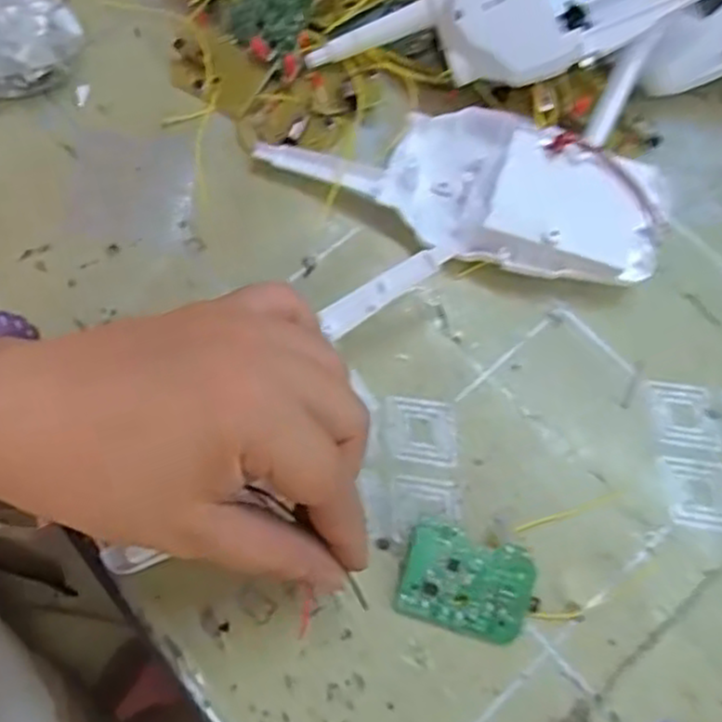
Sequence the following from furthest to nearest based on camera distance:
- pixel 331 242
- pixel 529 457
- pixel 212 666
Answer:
pixel 331 242 > pixel 529 457 > pixel 212 666

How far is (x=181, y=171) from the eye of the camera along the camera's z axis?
32.3 centimetres

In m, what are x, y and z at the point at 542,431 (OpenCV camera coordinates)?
(0.068, 0.027, 0.287)

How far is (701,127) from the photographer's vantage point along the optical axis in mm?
337

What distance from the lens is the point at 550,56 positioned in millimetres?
299

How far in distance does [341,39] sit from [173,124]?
0.282 ft

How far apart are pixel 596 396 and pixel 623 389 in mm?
11

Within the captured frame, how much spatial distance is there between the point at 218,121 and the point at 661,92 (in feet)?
0.65

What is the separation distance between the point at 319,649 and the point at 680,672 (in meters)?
0.12

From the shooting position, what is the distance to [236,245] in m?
0.31

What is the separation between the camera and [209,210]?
31.6 cm

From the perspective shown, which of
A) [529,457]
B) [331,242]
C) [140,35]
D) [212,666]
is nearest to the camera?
[212,666]

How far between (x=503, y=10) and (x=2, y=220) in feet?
0.76

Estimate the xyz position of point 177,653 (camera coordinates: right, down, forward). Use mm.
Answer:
(-63, 100, 251)

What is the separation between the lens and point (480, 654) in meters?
0.26

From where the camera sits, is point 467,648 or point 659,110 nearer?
point 467,648

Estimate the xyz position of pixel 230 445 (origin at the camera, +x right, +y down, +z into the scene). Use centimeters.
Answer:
(-3.5, 2.2, 19.3)

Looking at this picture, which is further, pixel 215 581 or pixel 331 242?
pixel 331 242

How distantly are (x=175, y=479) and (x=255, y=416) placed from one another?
2.7 cm

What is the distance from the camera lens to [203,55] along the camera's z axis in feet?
1.10

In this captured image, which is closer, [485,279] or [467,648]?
[467,648]

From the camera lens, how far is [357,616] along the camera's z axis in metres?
0.26

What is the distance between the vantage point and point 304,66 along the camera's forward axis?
33.3 cm
